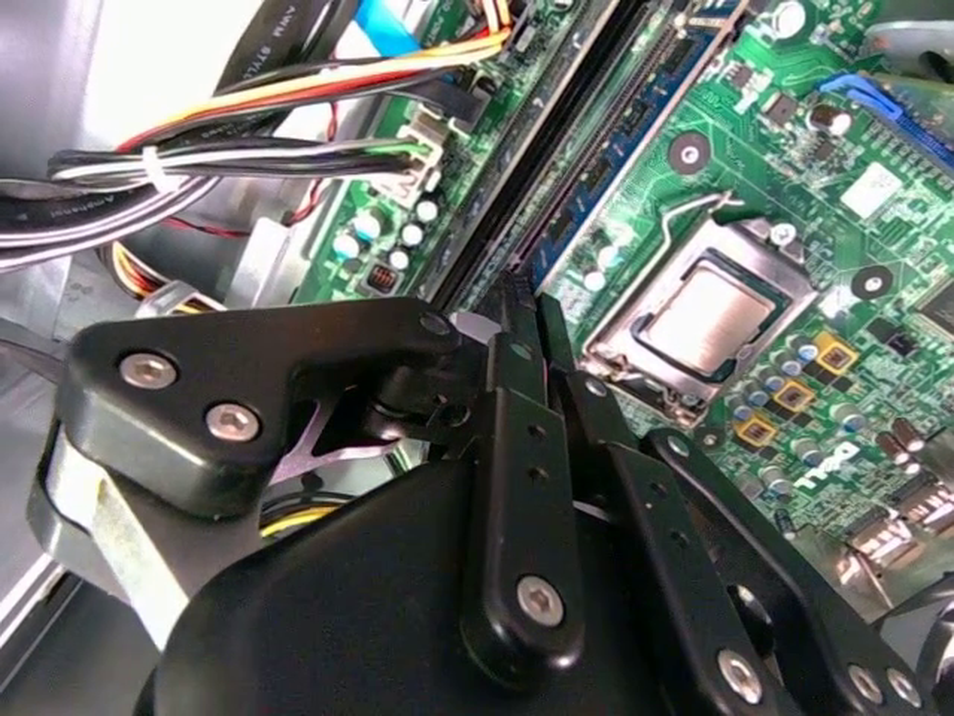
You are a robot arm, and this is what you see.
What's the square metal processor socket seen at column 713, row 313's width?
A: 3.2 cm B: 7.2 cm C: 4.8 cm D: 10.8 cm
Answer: A
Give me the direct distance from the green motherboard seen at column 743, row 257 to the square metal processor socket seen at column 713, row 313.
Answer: 2.0 cm
